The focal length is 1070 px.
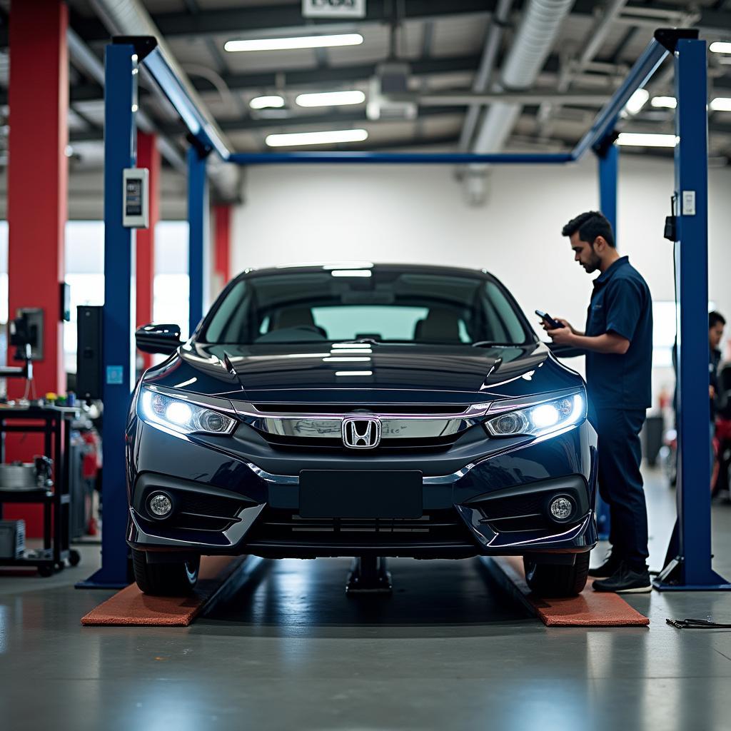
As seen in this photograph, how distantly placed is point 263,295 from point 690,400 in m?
2.00

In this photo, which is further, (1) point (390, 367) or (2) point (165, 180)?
(2) point (165, 180)

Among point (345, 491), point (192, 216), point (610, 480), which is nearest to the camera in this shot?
point (345, 491)

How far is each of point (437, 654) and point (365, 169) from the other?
17029 millimetres

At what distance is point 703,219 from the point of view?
4.80 meters

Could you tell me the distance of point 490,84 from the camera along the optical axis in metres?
15.1

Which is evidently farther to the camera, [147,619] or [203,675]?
[147,619]

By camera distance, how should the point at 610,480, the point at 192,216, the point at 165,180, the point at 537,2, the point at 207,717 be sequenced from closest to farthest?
the point at 207,717, the point at 610,480, the point at 192,216, the point at 537,2, the point at 165,180

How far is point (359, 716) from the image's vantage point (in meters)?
2.69

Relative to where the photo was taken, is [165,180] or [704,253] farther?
[165,180]

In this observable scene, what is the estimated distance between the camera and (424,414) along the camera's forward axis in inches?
142

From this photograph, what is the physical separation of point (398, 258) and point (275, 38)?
791 centimetres

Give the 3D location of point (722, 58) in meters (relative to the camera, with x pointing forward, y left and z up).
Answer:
(13.15, -4.38, 3.77)

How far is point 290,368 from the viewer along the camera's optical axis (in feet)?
12.8

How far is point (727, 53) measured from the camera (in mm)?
12719

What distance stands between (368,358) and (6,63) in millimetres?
10393

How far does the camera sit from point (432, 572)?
5188 millimetres

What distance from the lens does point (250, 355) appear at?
420 cm

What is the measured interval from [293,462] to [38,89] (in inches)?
245

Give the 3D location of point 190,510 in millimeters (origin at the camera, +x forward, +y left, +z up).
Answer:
(3637, 592, -493)

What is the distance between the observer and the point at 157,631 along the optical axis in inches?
147

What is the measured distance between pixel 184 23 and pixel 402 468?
9.52 metres

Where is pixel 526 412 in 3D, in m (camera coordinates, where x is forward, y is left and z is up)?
(3.70, -0.55, -0.16)
